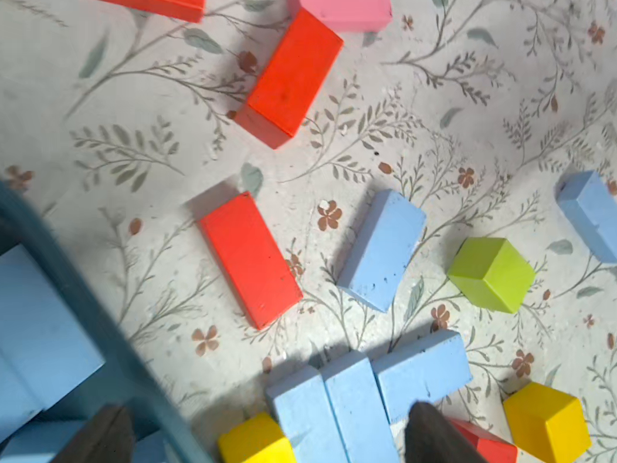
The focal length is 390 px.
To nest the red block @ <235, 229> onto the yellow cube @ <544, 412>, which horizontal direction must the red block @ <235, 229> move as the camera sees it: right or left?
=> right
To crop away whatever lies beyond the red block @ <235, 229>, on the side opposite the yellow cube @ <544, 412>, which edge of the image would you trim, right or left?
=> left
